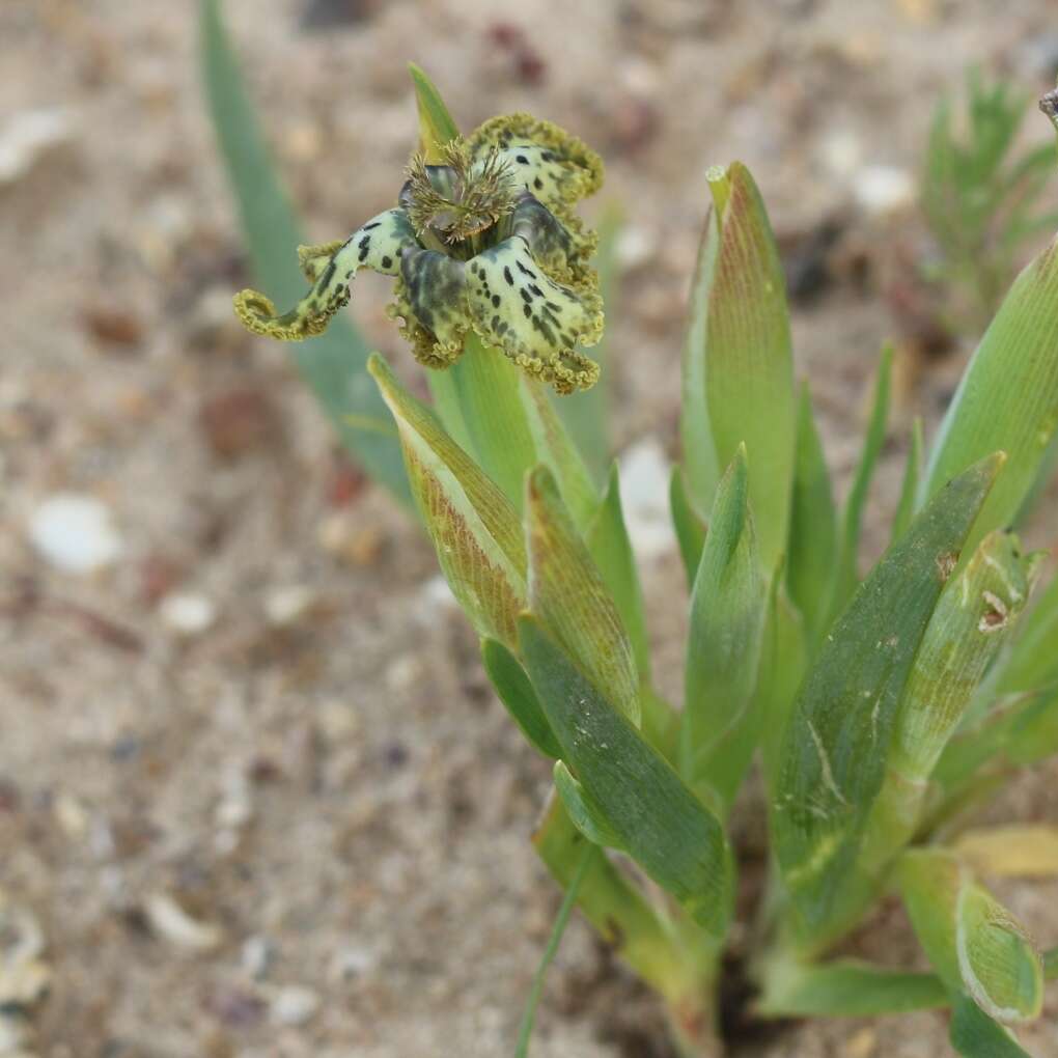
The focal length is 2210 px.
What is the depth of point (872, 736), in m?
0.272
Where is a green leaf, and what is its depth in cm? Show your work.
Pixel: (860, 710)
Opposite edges: (794, 901), (994, 454)
Size in pixels = sqrt((994 - 794)^2 + (901 - 454)^2) = 490 px
True size: about 6.0 cm
Depth = focal length * true size / size in pixels = 2210 * 6.0 / 490 = 27.1 cm
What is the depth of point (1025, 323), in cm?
26.7
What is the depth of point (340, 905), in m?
0.368
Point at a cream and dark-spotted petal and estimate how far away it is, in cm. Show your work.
Pixel: (330, 278)
Opposite edges: (254, 332), (410, 223)
Size in pixels = sqrt((410 - 254)^2 + (332 - 223)^2) = 190 px
True size: about 2.2 cm
Depth = focal length * true size / size in pixels = 2210 * 2.2 / 190 = 25.6 cm
